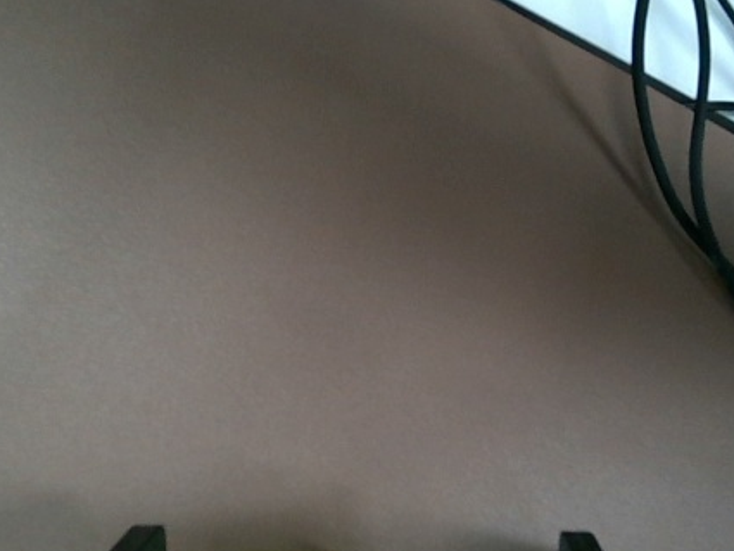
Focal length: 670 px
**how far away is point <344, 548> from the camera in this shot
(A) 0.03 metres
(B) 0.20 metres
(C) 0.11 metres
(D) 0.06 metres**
(B)

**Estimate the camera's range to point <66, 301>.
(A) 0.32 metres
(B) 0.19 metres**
(B)

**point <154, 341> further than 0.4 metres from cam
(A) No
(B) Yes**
(A)

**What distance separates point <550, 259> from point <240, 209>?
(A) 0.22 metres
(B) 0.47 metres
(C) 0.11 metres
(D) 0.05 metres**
(C)

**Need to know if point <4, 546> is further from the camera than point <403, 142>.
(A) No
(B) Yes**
(A)

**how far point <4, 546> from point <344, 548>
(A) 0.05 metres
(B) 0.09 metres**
(B)

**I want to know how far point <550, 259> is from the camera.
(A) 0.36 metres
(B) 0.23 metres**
(B)

